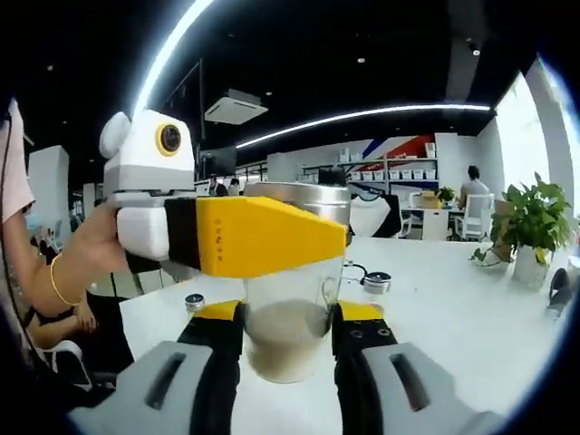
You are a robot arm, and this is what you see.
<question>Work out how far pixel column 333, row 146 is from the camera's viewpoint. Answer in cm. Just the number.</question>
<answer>528.6</answer>
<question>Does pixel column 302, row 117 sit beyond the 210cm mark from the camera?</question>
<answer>yes</answer>
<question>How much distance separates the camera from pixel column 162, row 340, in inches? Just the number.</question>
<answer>11.3</answer>
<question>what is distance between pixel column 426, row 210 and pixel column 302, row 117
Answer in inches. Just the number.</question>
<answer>128.6</answer>
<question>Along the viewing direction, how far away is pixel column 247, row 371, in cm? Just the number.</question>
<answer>24.4</answer>
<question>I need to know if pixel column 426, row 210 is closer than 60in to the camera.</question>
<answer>no</answer>
